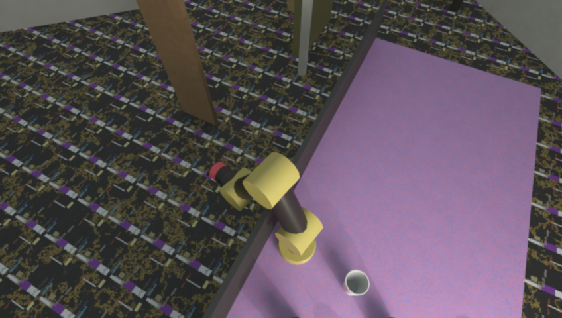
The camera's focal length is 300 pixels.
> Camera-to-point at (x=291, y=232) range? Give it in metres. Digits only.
0.92
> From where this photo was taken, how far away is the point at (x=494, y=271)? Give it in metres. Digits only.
1.08
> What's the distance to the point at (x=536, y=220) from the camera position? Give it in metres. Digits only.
1.87
